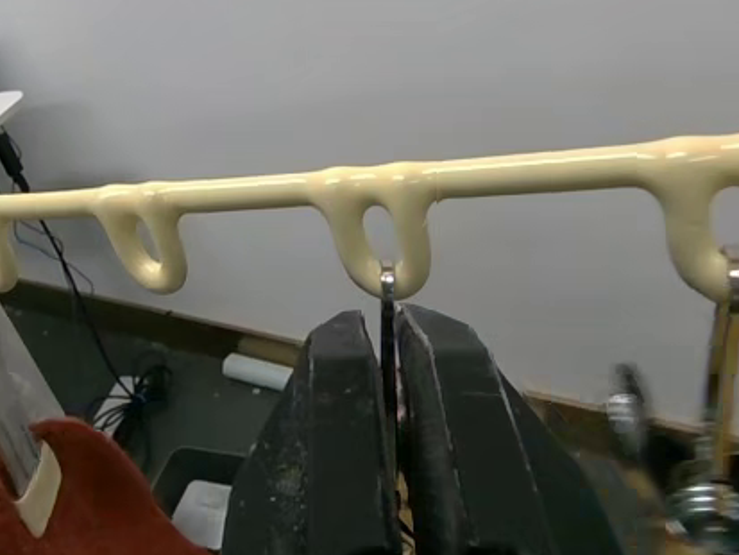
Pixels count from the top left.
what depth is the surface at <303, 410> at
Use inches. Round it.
3 in
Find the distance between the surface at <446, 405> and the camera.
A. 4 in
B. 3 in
B
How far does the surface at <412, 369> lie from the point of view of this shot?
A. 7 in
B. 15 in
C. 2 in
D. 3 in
D
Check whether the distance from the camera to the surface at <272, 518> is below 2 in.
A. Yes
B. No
B
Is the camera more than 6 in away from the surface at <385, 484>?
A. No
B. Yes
A
